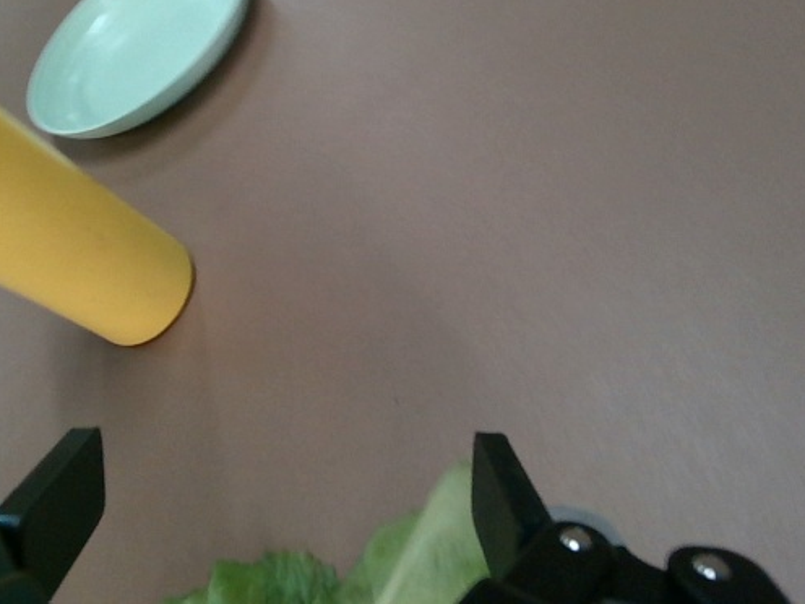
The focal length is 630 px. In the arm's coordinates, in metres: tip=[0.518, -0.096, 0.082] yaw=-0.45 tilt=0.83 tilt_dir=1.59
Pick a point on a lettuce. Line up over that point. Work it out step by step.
Lettuce: pixel (430, 562)
Where the gripper would land: (412, 499)
Error right in the image ~ 0.014 m
Error up in the image ~ -0.023 m
Image right, in the arm's axes = (cos(yaw), sin(yaw)) = (cos(-0.45), sin(-0.45)) = (0.900, -0.435)
Image up, in the arm's axes = (-sin(yaw), cos(yaw)) = (0.435, 0.900)
Move = error right * image right + error up * image up = 0.014 * (0.900, -0.435) + (-0.023) * (0.435, 0.900) = (0.003, -0.027) m
Goal = tip + move = (0.518, -0.096) + (0.003, -0.027) = (0.521, -0.123) m
Distance to move = sqrt(0.003**2 + (-0.027)**2) = 0.027 m
Lined up before moving (within 0.02 m)? 0.027 >= 0.02, so no
